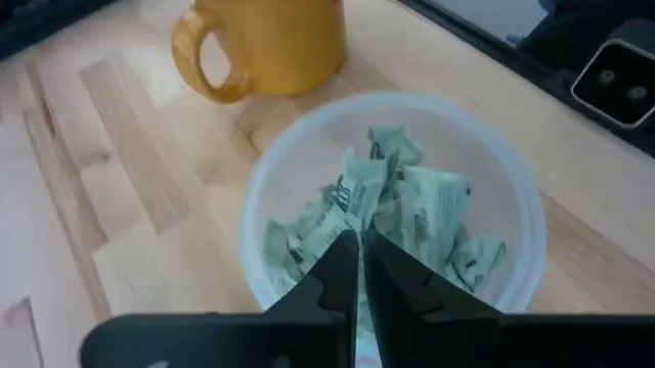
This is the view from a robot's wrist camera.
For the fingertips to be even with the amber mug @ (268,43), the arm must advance one hundred thirty-nine millimetres.
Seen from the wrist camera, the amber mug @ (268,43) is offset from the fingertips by fifty-one millimetres to the left.
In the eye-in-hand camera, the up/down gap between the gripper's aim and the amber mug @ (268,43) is seventy millimetres up.
